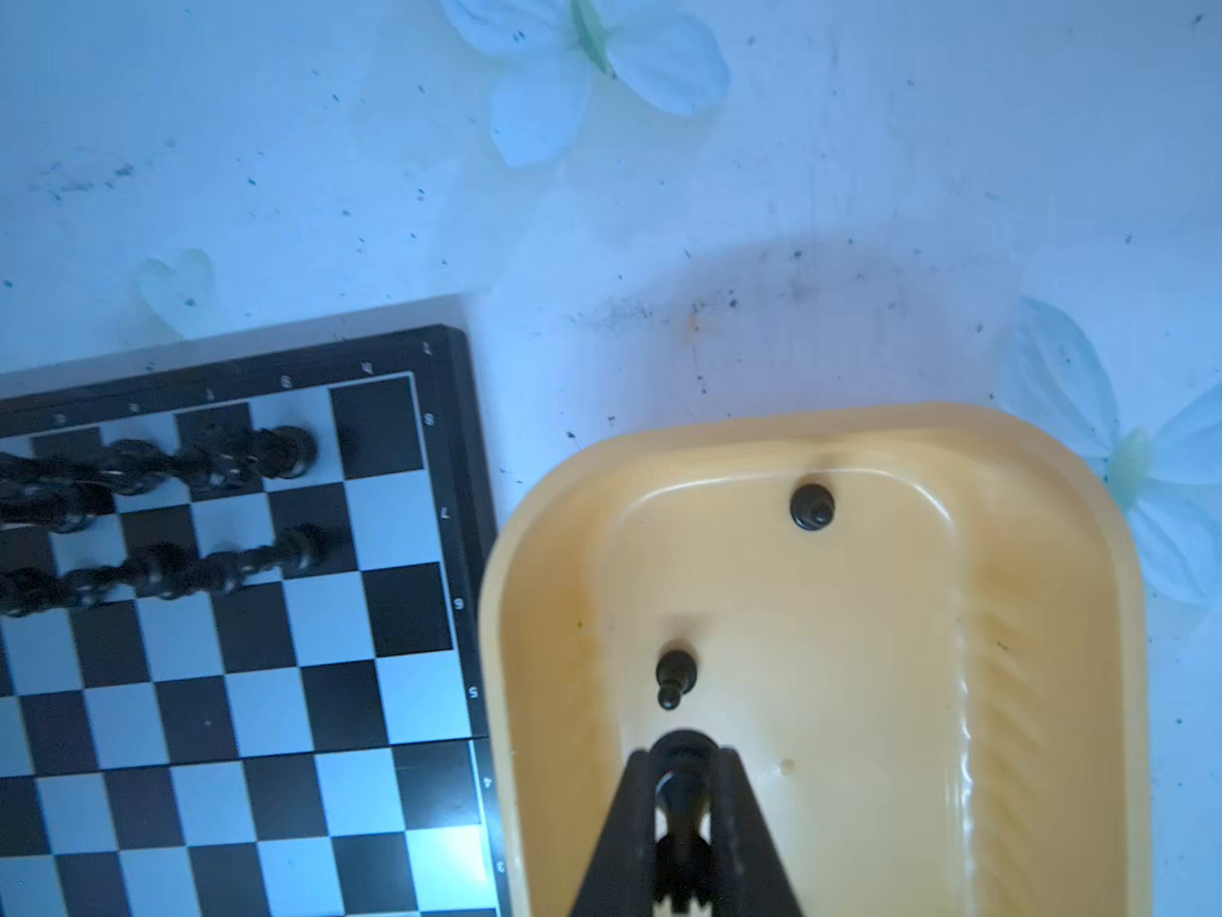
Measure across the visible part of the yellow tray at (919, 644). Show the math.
True span ≈ 16.3 cm
Opposite edges: (483, 660), (1144, 660)
Apparent span = 1144 - 483 = 661 px
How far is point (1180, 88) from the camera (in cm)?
16.9
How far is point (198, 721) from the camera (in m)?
0.20
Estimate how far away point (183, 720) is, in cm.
20.4
